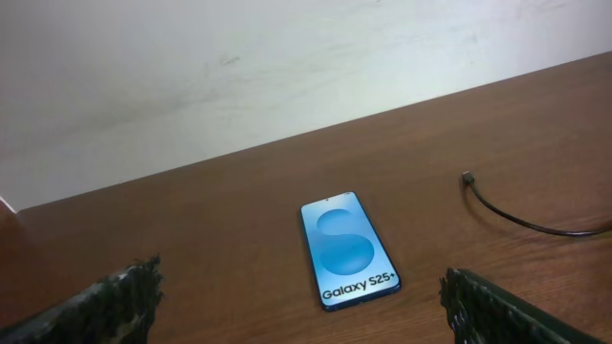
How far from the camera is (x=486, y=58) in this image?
1.977ft

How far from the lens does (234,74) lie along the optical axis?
1.842ft

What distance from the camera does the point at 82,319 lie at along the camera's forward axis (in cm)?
6.4

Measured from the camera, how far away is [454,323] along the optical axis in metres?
0.094

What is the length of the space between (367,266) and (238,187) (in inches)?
10.81

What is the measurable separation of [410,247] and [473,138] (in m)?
0.245

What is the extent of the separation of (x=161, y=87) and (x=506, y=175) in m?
0.561

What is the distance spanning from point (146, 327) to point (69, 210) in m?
0.639

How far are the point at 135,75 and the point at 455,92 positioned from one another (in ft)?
2.004

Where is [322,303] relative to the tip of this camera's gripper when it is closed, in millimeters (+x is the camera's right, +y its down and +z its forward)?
(15, 84, 184)

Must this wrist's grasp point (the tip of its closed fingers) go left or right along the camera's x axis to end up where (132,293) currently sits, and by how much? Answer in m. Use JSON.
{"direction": "left", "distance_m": 0.045}

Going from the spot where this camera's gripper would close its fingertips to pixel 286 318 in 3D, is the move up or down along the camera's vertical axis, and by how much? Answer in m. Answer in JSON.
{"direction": "down", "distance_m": 0.099}

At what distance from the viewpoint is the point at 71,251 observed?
45.9cm

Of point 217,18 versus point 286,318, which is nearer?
point 286,318

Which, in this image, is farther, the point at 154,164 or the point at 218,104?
the point at 154,164

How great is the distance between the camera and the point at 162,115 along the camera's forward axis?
58.2 cm

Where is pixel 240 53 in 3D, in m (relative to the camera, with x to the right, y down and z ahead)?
(-0.118, -0.210, 0.547)

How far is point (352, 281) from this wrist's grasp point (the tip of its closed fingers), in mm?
211

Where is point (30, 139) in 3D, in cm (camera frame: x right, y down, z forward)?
(-51.9, -6.1, 57.6)

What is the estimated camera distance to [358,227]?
34.9 centimetres

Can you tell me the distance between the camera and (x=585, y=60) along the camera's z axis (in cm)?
61.5

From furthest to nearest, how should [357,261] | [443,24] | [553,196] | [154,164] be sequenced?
[154,164] > [443,24] > [553,196] > [357,261]

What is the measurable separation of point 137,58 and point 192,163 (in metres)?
0.213

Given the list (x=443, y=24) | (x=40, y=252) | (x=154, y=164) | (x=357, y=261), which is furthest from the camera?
(x=154, y=164)

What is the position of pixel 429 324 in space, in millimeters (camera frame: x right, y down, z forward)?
(98, 121, 246)

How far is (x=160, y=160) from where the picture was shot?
624 mm

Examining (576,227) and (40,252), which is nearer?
(576,227)
